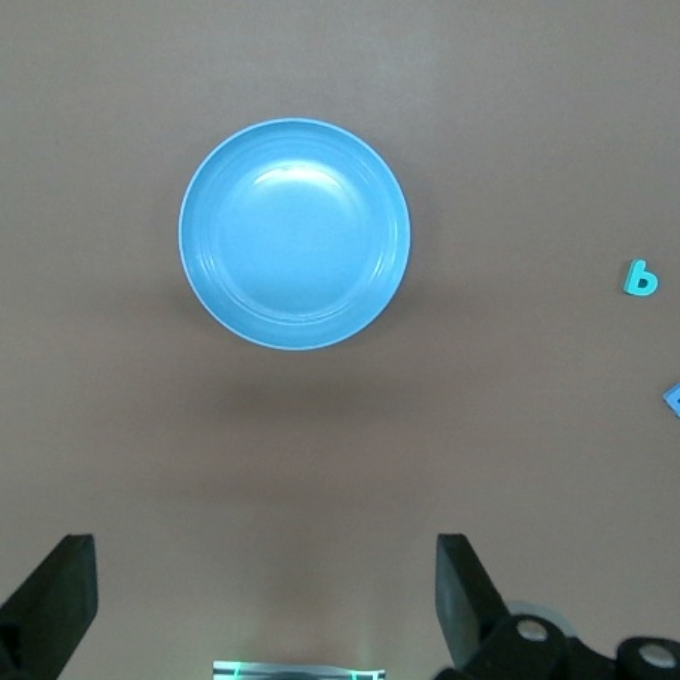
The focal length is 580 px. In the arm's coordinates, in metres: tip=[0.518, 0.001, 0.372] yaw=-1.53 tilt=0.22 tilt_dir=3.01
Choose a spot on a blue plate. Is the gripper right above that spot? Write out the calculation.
Blue plate: pixel (294, 216)
Where the gripper would land: (307, 274)
Gap right in the picture ≈ -0.010 m
Gap up in the picture ≈ 0.051 m
Picture right, in the arm's axes = (cos(yaw), sin(yaw)) = (cos(-1.53), sin(-1.53)) = (0.041, -0.999)
Picture up, in the arm's axes = (-sin(yaw), cos(yaw)) = (0.999, 0.041)
Move = gap right × picture right + gap up × picture up = -0.010 × (0.041, -0.999) + 0.051 × (0.999, 0.041) = (0.051, 0.012) m
Target = tip + move = (0.518, 0.001) + (0.051, 0.012) = (0.569, 0.013) m
Length of the move = √(0.051² + 0.012²) = 0.052 m
Lined up (within 0.02 m)? 0.052 ≥ 0.02, so no
